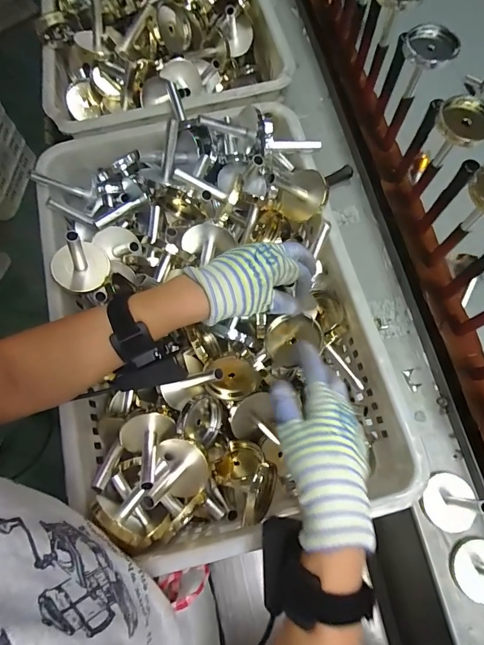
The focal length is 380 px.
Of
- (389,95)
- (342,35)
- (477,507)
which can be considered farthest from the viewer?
(342,35)

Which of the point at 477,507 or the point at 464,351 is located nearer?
the point at 477,507

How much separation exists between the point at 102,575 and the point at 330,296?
0.372 meters

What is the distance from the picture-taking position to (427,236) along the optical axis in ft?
1.855

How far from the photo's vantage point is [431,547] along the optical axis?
453 millimetres

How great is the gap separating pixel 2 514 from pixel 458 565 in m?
0.480

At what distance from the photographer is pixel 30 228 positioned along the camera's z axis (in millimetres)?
1709

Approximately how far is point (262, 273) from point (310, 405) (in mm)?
128

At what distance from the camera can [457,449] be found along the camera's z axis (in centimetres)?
49.1

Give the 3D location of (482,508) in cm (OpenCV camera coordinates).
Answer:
(25.5, 19.7, 40.7)

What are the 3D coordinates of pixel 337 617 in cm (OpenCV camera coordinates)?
(6.6, 20.5, 26.7)

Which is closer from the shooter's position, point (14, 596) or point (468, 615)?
point (14, 596)

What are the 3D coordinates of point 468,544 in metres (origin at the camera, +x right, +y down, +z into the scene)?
(0.267, 0.262, 0.453)

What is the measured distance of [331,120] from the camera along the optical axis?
0.675m

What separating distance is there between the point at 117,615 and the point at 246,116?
1.824 ft

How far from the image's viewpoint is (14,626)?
0.193 meters

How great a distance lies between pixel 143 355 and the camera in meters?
0.388

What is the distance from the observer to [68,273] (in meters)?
0.458

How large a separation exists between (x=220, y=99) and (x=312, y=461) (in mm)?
501

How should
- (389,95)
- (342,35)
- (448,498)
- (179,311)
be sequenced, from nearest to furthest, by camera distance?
(179,311) < (448,498) < (389,95) < (342,35)

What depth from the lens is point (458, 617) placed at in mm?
431

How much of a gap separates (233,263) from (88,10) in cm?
55.4
